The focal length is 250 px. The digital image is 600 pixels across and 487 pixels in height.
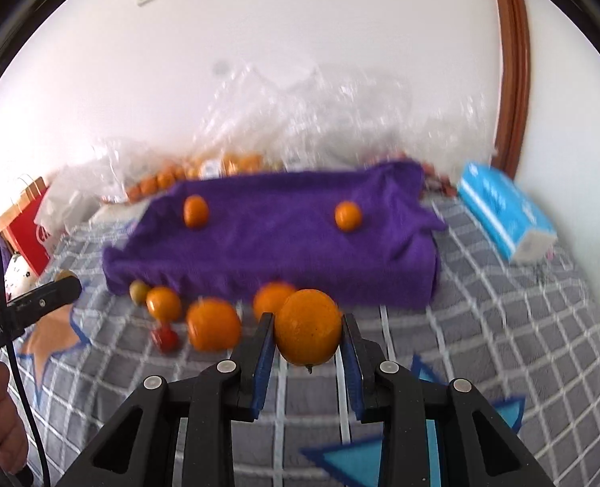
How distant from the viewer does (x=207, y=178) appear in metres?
0.364

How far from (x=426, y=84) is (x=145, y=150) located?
1.904 ft

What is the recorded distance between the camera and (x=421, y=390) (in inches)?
2.29

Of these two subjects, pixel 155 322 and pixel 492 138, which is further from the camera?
pixel 492 138

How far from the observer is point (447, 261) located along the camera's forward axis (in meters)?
0.234

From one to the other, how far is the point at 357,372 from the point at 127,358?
0.209 m

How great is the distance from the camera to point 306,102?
0.354 meters

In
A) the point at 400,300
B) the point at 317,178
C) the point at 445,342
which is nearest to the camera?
the point at 445,342

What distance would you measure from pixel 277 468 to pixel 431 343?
14.4 centimetres

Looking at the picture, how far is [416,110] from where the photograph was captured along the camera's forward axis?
1.376 feet

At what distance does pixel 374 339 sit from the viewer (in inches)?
6.94

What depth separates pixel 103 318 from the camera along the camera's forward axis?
7.84 inches

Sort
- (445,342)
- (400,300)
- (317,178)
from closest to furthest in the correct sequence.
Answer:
1. (445,342)
2. (400,300)
3. (317,178)

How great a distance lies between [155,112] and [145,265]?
1.456 ft

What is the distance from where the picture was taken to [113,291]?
0.224 m

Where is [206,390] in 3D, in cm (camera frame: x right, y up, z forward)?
(-2.8, -4.3, 6.0)

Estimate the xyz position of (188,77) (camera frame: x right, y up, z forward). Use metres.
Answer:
(-0.240, 0.359, 0.401)

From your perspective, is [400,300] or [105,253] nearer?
[400,300]

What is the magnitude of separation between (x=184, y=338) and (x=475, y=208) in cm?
38.1

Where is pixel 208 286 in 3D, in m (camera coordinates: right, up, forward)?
(-0.083, -0.037, 0.209)

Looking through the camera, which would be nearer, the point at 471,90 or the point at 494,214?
the point at 494,214

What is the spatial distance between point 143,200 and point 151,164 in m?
0.074

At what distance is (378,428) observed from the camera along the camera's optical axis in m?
0.119
